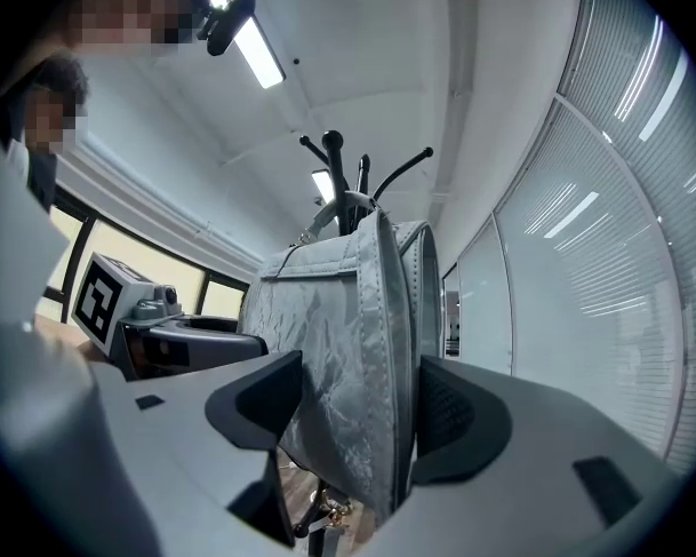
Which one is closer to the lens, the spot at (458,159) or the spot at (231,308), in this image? The spot at (458,159).
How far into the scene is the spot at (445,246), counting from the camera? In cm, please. ~286 centimeters.
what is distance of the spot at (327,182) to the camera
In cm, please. ~182 centimeters.
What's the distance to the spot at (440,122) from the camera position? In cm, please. ~137 centimeters.
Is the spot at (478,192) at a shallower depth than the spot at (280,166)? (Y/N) Y.
